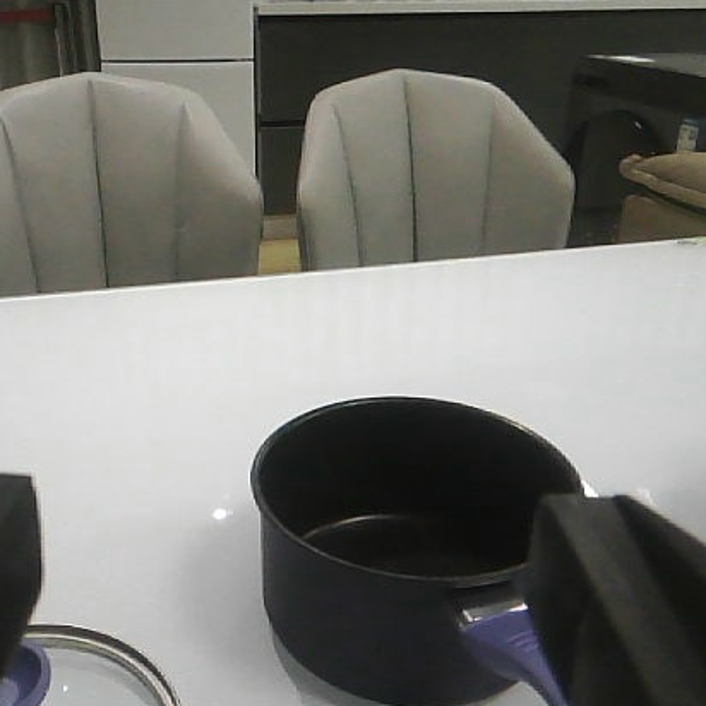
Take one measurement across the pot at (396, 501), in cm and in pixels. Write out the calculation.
Real size ≈ 17.3 cm
Edges: (401, 705), (422, 399)
Apparent size = sqrt((422 - 401)^2 + (705 - 399)^2) = 307 px
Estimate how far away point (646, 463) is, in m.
0.604
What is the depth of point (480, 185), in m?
1.445
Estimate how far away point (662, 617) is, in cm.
8.4
